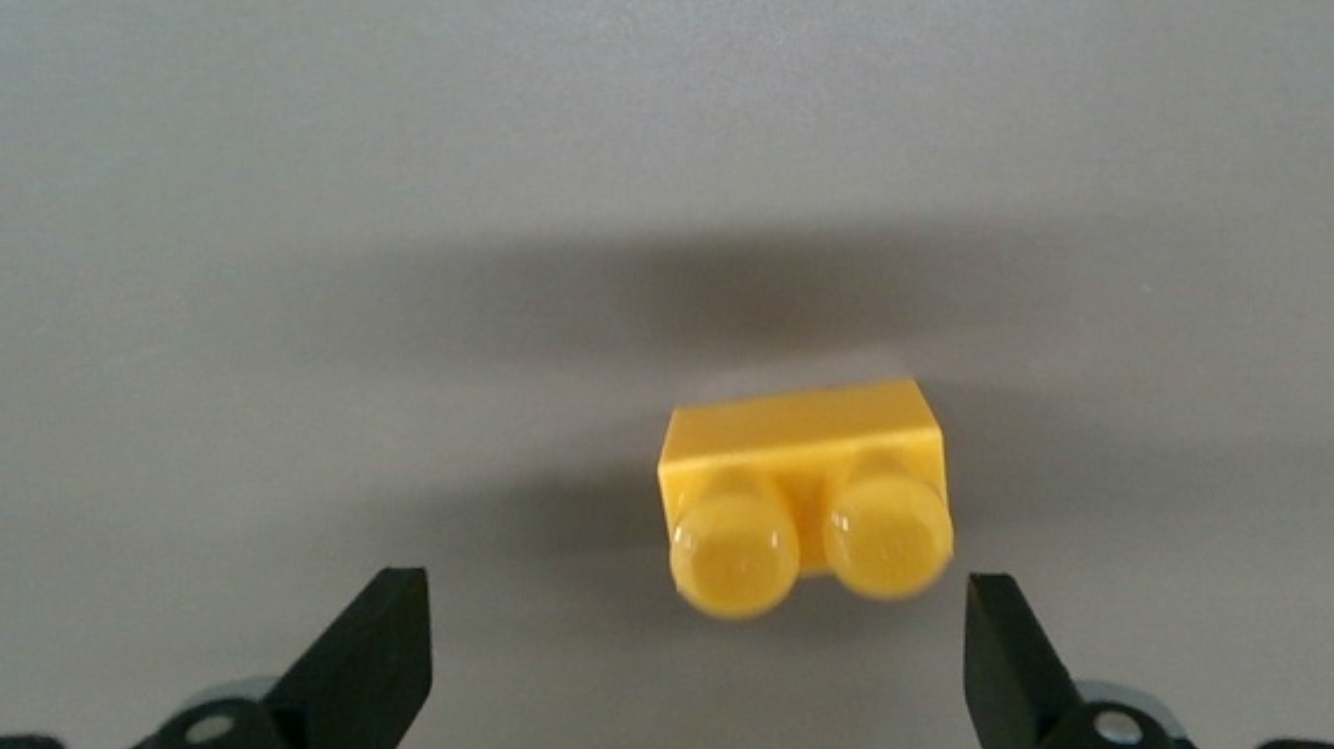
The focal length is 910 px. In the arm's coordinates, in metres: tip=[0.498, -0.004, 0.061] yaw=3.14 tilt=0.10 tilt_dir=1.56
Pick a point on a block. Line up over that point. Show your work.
Block: at (785, 487)
Going straight down, the gripper lands at: (708, 532)
Offset right in the picture: about 0.016 m
Offset up in the picture: about 0.003 m
Picture right, in the arm's axes = (cos(yaw), sin(yaw)) = (cos(3.14), sin(3.14)) = (-1.000, 0.002)
Picture up, in the arm's axes = (-sin(yaw), cos(yaw)) = (-0.002, -1.000)
Move = offset right * picture right + offset up * picture up = 0.016 * (-1.000, 0.002) + 0.003 * (-0.002, -1.000) = (-0.016, -0.003) m
Target = tip + move = (0.498, -0.004) + (-0.016, -0.003) = (0.482, -0.007) m
Length of the move = sqrt((-0.016)^2 + (-0.003)^2) = 0.016 m
Lined up to begin with (within 0.02 m)? 0.016 < 0.02, so yes
